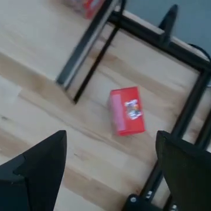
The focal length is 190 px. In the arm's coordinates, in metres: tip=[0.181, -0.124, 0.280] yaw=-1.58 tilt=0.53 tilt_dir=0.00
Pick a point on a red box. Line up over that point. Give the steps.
Red box: pixel (128, 111)
Spot straight below the gripper: (101, 139)
Gap right in the image: about 0.038 m
Gap up in the image: about 0.041 m
Image right, in the arm's axes = (cos(yaw), sin(yaw)) = (cos(-1.58), sin(-1.58)) = (-0.009, -1.000)
Image up, in the arm's axes = (-sin(yaw), cos(yaw)) = (1.000, -0.009)
Move = gap right * image right + gap up * image up = 0.038 * (-0.009, -1.000) + 0.041 * (1.000, -0.009) = (0.041, -0.038) m
Goal = tip + move = (0.181, -0.124) + (0.041, -0.038) = (0.222, -0.162) m
Length of the move = sqrt(0.041^2 + (-0.038)^2) = 0.056 m
Lined up already (within 0.02 m)? 0.056 >= 0.02, so no
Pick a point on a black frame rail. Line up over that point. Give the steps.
Black frame rail: pixel (186, 64)
Spot straight below the gripper: (101, 139)
Gap right in the image: about 0.194 m
Gap up in the image: about 0.168 m
Image right, in the arm's axes = (cos(yaw), sin(yaw)) = (cos(-1.58), sin(-1.58)) = (-0.009, -1.000)
Image up, in the arm's axes = (-sin(yaw), cos(yaw)) = (1.000, -0.009)
Move = gap right * image right + gap up * image up = 0.194 * (-0.009, -1.000) + 0.168 * (1.000, -0.009) = (0.166, -0.196) m
Goal = tip + move = (0.181, -0.124) + (0.166, -0.196) = (0.347, -0.320) m
Length of the move = sqrt(0.166^2 + (-0.196)^2) = 0.257 m
Lined up already (within 0.02 m)? 0.257 >= 0.02, so no
